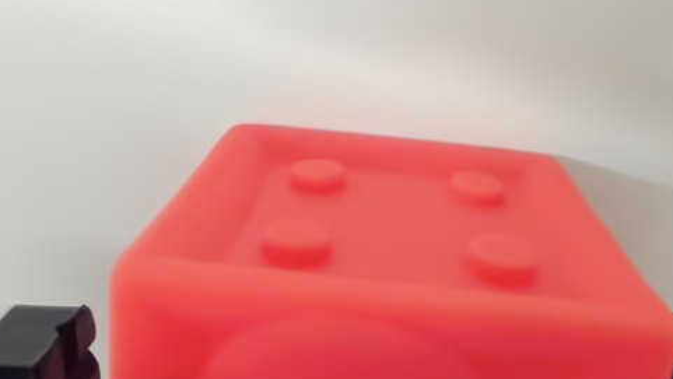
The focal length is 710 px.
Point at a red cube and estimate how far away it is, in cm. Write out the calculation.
Pixel: (344, 305)
Edge pixels: (112, 301), (661, 301)
Apparent size = 661 - 112 = 549 px
Physical size ≈ 5.3 cm
Depth = focal length × physical size / apparent size = 710 × 5.3 / 549 = 6.9 cm
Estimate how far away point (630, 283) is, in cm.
7.5
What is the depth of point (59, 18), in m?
0.11
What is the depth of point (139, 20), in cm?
10.8
